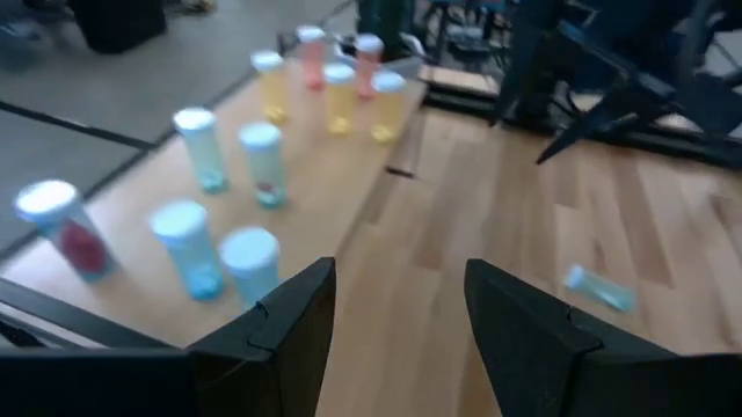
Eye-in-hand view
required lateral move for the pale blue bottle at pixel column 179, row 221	Left.
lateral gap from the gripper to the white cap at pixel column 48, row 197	Left by 7 in.
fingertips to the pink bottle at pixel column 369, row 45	13 in.
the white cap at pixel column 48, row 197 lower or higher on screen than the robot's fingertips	Higher.
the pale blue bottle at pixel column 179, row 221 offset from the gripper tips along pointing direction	3 in.
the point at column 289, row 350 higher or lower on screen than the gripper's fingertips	Lower.
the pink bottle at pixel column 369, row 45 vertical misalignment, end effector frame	Up by 3 in.
